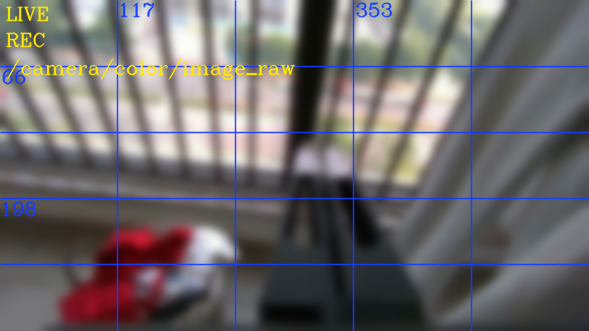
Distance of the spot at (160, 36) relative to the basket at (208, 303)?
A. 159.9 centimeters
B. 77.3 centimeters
B

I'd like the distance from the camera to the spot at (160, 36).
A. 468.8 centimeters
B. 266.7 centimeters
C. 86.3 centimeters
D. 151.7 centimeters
C

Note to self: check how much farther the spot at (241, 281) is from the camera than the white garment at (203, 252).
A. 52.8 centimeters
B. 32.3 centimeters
B

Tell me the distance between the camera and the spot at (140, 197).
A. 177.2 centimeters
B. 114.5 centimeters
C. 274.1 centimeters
B

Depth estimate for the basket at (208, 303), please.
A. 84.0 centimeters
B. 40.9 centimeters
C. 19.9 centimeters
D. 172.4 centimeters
A

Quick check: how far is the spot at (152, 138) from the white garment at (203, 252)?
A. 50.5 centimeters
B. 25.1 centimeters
A

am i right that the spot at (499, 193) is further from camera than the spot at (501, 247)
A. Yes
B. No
B

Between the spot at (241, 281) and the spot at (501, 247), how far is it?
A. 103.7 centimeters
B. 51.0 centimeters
A

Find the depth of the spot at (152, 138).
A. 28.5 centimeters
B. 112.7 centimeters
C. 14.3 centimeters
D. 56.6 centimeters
B

